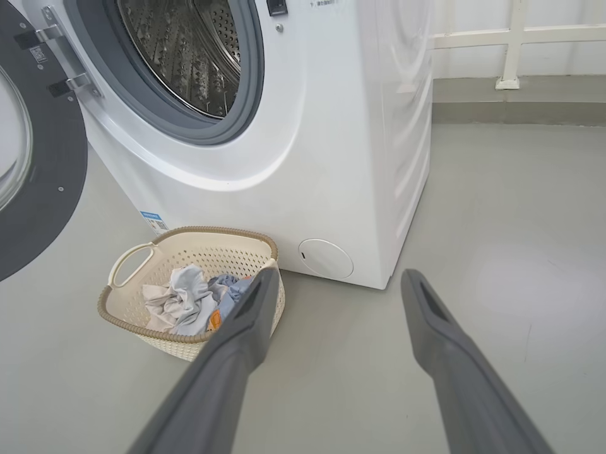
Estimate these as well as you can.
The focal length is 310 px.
* **camera range to the point at (45, 389) (cm):** 59
* **camera depth of the point at (282, 364) (cm):** 51
* **the point at (207, 130) depth from viewpoint (cm):** 49
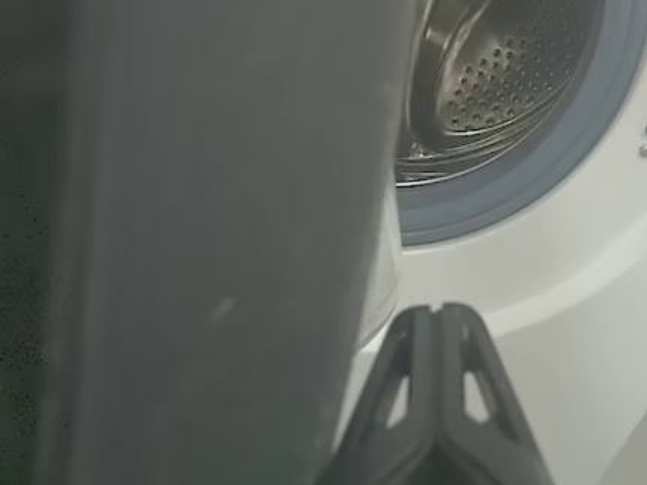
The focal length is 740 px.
* **camera range to the point at (473, 12) (cm):** 71
* **camera depth of the point at (577, 439) (cm):** 55
* **the point at (628, 206) depth from viewpoint (cm):** 46
